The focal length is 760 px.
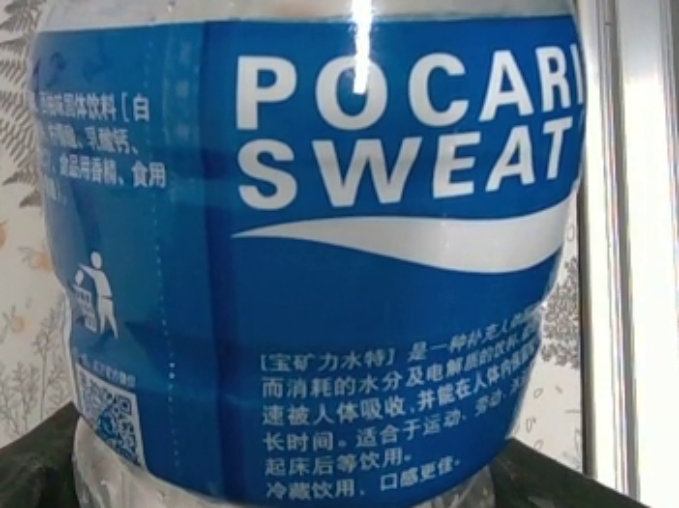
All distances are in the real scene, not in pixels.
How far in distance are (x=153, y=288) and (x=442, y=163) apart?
28 mm

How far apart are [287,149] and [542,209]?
27 mm

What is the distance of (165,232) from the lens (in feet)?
0.217

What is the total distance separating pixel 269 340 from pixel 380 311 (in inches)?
0.40

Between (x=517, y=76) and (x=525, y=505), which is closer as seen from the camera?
(x=517, y=76)

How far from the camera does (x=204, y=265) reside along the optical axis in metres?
0.066

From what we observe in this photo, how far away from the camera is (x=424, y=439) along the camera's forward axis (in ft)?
0.244

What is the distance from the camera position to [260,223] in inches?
2.55

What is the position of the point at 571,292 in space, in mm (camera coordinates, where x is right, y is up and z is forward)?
(113, -19, 382)

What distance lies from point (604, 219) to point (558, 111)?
1.091ft

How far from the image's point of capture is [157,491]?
78 mm

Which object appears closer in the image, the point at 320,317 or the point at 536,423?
the point at 320,317

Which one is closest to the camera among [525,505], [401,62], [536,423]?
[401,62]

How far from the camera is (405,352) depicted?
0.070m

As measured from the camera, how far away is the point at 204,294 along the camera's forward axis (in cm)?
6.7

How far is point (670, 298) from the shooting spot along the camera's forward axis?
1.227ft

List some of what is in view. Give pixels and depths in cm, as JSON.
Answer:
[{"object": "blue Pocari Sweat label", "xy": [308, 263], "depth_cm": 6.6}]

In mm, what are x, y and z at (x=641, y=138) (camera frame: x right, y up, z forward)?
(149, 57, 394)
